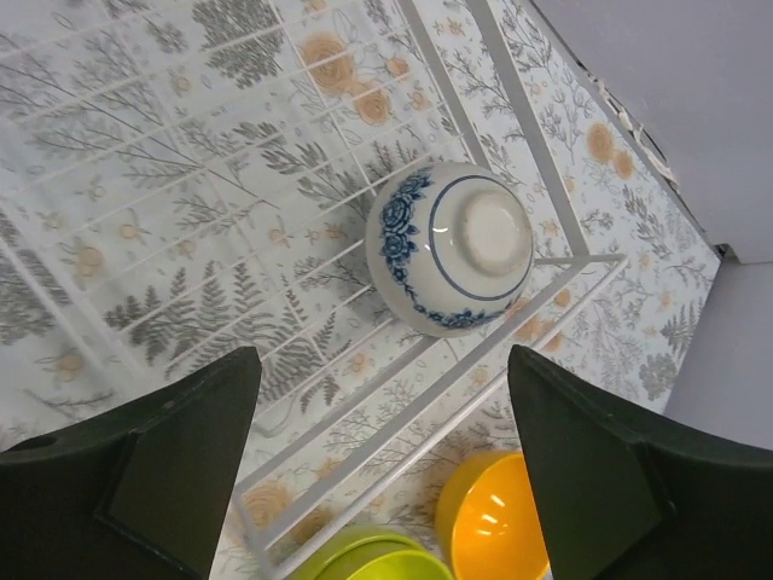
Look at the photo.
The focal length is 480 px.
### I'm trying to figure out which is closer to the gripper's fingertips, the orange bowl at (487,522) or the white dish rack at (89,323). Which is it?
the white dish rack

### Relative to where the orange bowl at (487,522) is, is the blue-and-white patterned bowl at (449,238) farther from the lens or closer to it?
closer

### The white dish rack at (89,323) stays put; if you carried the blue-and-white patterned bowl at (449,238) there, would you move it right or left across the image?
left

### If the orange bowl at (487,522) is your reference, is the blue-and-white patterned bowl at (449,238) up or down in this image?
up

